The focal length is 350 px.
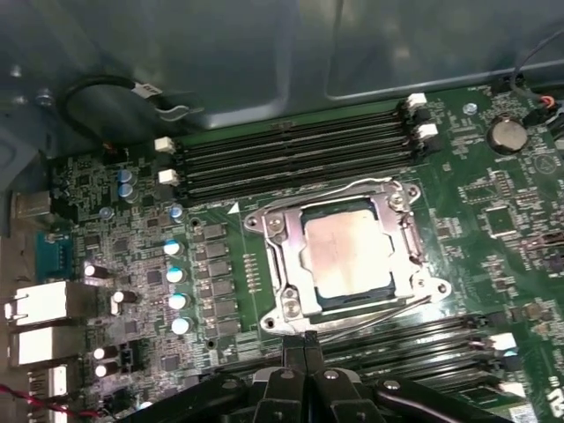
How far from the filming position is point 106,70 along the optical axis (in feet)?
0.520

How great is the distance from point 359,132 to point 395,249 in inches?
2.88

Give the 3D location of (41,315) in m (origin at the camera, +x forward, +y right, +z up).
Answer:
(0.157, -0.108, -0.045)

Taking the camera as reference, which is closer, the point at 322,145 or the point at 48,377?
the point at 48,377

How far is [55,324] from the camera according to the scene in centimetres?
16.3

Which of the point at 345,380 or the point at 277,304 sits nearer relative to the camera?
the point at 345,380

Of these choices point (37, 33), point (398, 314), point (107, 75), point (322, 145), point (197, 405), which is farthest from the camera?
point (322, 145)

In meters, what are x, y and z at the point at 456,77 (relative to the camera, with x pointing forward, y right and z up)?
(0.215, 0.109, 0.086)

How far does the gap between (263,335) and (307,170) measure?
0.095m

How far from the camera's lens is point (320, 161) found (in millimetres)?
206

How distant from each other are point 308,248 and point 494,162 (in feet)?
0.411

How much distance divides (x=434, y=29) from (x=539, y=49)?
70 mm

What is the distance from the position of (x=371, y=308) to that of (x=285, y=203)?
0.240ft

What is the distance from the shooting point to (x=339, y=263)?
0.184 m

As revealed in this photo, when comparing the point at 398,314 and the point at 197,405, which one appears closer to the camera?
the point at 197,405

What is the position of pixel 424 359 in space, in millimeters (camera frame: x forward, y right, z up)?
(175, 73, -73)

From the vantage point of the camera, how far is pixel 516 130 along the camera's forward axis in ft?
0.679

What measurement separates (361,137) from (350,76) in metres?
0.036

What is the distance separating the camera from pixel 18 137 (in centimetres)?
14.9

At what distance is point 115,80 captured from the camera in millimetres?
162

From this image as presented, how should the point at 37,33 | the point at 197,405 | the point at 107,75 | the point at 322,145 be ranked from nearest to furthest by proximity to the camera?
1. the point at 197,405
2. the point at 37,33
3. the point at 107,75
4. the point at 322,145

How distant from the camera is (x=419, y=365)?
17.4 centimetres

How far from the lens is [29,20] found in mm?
128
